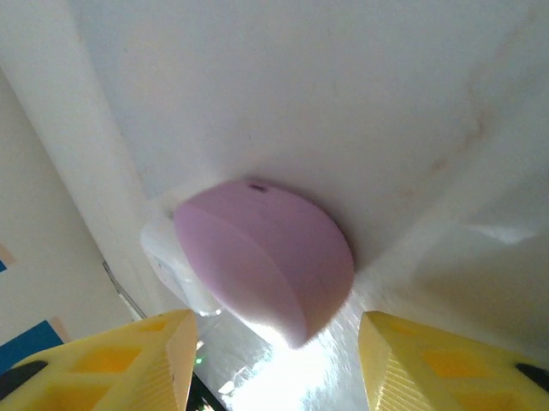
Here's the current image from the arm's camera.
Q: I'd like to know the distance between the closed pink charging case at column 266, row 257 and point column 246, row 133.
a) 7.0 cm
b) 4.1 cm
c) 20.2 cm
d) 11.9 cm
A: b
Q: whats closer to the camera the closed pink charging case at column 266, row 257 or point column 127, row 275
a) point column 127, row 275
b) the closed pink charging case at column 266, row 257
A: b
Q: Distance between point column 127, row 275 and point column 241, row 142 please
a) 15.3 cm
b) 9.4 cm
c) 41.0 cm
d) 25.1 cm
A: c
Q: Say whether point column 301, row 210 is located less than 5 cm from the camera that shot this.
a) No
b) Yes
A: a
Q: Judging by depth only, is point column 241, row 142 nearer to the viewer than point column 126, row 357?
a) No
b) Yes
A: a
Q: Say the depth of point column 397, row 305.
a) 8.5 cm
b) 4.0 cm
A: a
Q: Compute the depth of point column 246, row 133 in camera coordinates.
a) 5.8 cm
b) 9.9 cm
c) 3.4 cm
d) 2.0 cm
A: b
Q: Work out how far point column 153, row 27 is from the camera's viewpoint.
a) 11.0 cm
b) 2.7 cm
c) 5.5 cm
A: a
